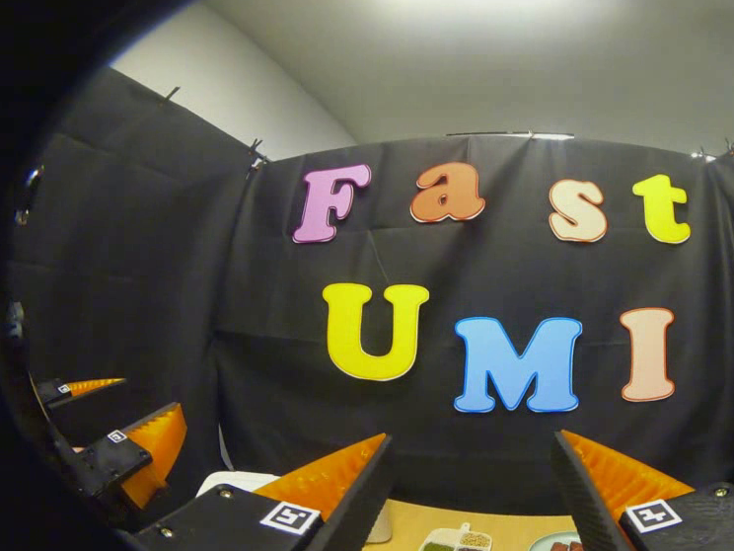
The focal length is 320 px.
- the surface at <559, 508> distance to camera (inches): 21.9
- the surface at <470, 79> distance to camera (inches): 76.9
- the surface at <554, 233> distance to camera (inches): 31.3
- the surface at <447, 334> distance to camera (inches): 33.2
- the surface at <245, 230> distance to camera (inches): 49.4
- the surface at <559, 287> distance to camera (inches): 29.5
